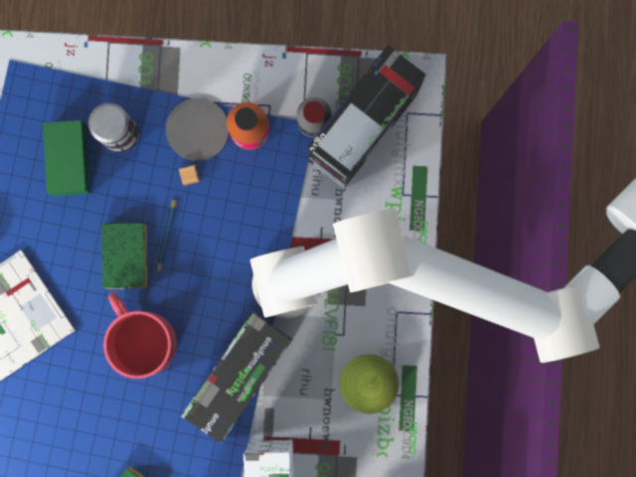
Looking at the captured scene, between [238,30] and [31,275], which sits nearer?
[31,275]

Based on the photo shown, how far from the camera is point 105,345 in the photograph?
215.0 centimetres

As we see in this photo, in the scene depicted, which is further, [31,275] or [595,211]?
[595,211]

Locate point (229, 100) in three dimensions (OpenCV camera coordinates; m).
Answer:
(-0.125, -0.194, 2.265)

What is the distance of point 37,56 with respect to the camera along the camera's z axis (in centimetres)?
226.8

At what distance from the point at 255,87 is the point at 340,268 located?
1.767ft

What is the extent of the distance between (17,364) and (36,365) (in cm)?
2.7

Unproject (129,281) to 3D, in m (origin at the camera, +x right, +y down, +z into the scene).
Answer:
(-0.260, 0.060, 2.216)

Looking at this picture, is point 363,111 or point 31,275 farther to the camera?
point 31,275

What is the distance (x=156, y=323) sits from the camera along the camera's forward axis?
7.358 feet

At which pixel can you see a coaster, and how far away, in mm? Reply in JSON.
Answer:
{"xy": [197, 129], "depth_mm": 2257}

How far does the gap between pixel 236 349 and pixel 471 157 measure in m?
1.043

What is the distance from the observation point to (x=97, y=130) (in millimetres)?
2126

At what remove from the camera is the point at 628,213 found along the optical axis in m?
1.896

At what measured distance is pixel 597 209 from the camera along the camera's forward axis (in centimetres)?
305.7

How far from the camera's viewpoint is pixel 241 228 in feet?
7.393

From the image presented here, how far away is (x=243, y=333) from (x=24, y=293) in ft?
1.068

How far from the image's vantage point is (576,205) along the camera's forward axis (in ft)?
10.029
